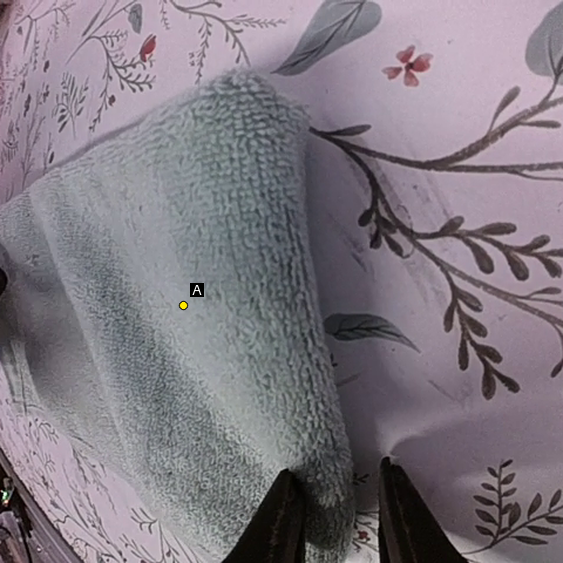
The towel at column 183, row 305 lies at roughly 10.5 cm from the camera.
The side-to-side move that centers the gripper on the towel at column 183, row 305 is 4.3 cm to the left.
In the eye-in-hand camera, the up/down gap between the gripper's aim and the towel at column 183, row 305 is 3.6 cm up.
